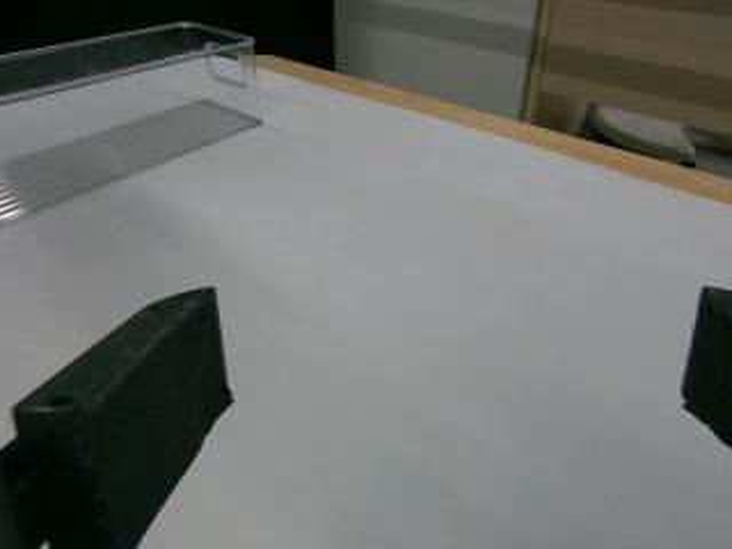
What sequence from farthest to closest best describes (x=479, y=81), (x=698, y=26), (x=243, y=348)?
(x=479, y=81) > (x=698, y=26) > (x=243, y=348)

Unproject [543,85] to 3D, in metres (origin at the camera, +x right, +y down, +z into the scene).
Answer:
(0.528, -0.561, 1.431)

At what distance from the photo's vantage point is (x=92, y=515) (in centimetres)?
6.4

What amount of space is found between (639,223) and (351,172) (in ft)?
0.71

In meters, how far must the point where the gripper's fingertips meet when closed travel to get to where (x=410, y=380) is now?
0.13

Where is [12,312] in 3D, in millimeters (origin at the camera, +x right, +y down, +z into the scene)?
(-185, 20, 277)

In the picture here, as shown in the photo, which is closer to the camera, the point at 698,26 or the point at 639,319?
the point at 639,319

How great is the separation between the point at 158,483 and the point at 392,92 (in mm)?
586

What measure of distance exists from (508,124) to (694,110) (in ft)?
3.30

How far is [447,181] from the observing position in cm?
37.9

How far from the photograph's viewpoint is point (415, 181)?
1.248 feet

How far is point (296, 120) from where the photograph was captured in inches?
18.96

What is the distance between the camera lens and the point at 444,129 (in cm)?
45.9

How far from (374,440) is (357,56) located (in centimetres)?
178.5

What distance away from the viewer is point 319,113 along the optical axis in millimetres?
495

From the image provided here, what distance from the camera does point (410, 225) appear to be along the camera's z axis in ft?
1.09

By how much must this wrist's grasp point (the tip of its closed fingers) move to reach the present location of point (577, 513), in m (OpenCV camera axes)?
(0.060, 0.080, 0.066)

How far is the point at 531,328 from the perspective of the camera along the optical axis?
10.02 inches

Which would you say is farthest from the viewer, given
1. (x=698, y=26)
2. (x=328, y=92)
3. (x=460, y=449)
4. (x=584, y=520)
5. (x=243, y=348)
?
(x=698, y=26)

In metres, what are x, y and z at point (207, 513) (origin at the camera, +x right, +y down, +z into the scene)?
(-0.058, 0.088, 0.186)

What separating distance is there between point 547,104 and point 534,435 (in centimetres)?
155.2

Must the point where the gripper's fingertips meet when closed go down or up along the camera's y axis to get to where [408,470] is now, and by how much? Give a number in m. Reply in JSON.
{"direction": "down", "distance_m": 0.069}

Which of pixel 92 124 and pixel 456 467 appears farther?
pixel 92 124

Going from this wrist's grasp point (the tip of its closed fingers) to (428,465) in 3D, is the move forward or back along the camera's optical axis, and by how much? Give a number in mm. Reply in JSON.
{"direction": "forward", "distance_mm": 86}

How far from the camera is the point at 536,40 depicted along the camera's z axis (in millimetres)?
1369

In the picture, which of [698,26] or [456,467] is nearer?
[456,467]

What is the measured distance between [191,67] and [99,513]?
1.345ft
